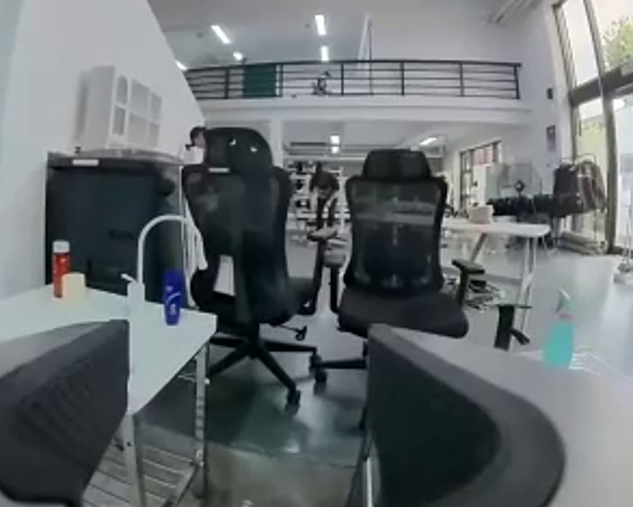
What is the true 3D distance from the spot at (400, 281) to the spot at (152, 117)? Use a full sentence.
The distance separating the spot at (400, 281) and the spot at (152, 117) is roughly 9.2 ft.
Estimate the camera's range to the spot at (152, 117). Use a full sentence.
The camera sees the spot at (152, 117) at a depth of 9.3 ft.
Checking: how far is the spot at (351, 104) from my camera right now? Use a full sentence.
The distance between the lens and the spot at (351, 104) is 20.1 ft.
Find the depth of the spot at (262, 447). Use a full sentence.
From where the picture was taken, the spot at (262, 447) is about 3.8 ft away.
